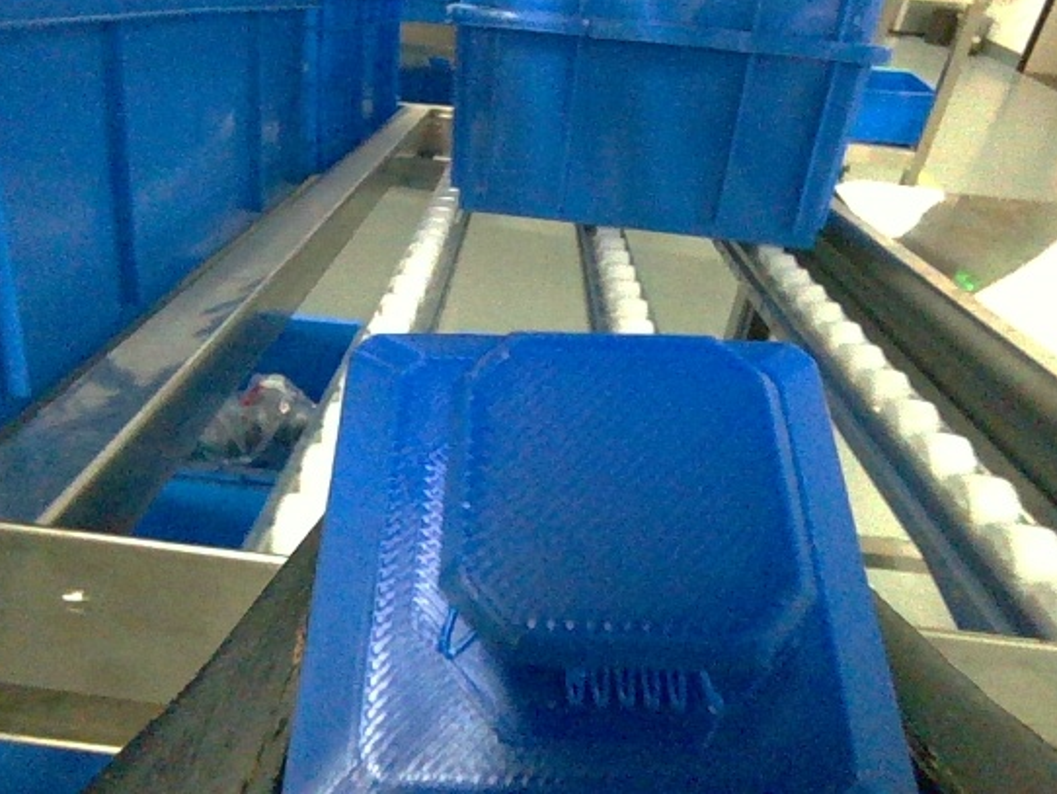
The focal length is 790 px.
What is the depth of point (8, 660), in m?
0.265
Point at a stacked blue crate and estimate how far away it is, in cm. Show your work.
Location: (677, 53)
Endpoints: (451, 8), (883, 55)
Size in pixels = √((883 - 451)² + (55 - 8)²) = 435 px
Physical size ≈ 33.7 cm
Depth = focal length · physical size / size in pixels = 790 · 33.7 / 435 = 61.2 cm
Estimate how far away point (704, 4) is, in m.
0.608
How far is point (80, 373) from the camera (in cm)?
36.8
